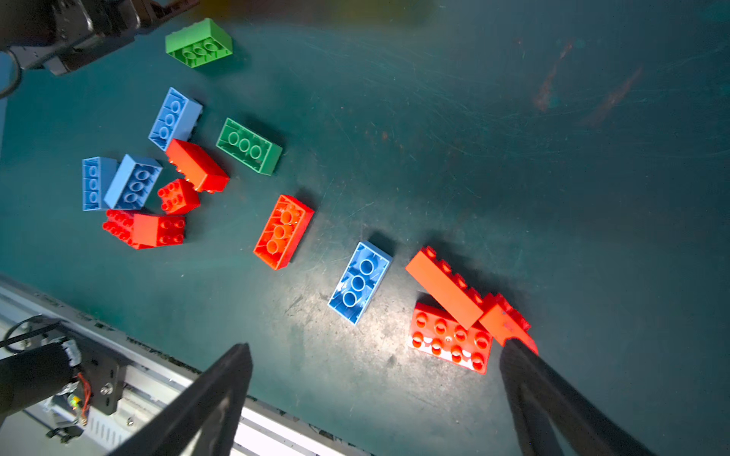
Q: Does a band rising from the image's bottom edge touch the green lego at column 201, row 43 before it touches the blue brick at column 368, row 265?
A: no
Q: In a copy of this image mirrored left-to-right, is the green lego at column 201, row 43 to the right or left of the blue brick at column 368, row 265?
A: right
Q: Compared with the blue brick at column 368, row 265, does the green lego at column 201, row 43 have more room between it and the photo's top edge?
A: no
Q: Does moving the green lego at column 201, row 43 leftward, as the camera sees it, eat into the gap between it and the blue brick at column 368, row 265?
A: no
